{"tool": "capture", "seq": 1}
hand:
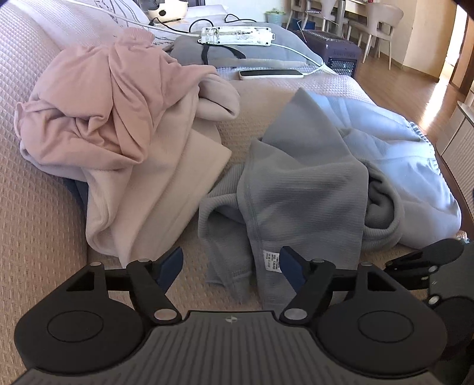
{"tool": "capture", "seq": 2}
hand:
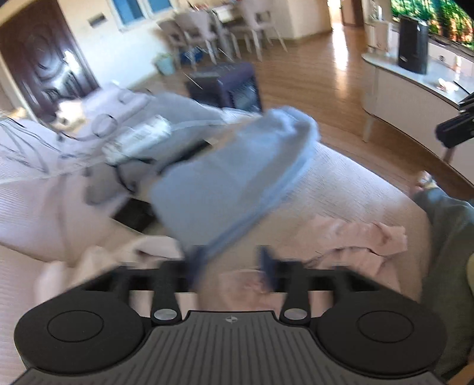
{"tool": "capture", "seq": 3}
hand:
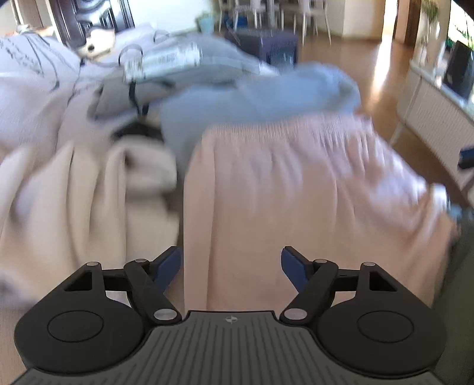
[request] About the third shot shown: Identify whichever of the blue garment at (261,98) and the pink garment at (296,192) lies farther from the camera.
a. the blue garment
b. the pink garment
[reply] a.
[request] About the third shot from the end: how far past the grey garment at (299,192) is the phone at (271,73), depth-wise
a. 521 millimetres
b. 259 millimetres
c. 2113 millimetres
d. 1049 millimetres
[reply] b.
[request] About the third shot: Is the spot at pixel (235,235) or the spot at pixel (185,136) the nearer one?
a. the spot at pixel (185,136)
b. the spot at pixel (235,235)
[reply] b.
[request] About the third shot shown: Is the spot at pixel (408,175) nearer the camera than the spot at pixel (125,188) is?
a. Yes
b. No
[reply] b.
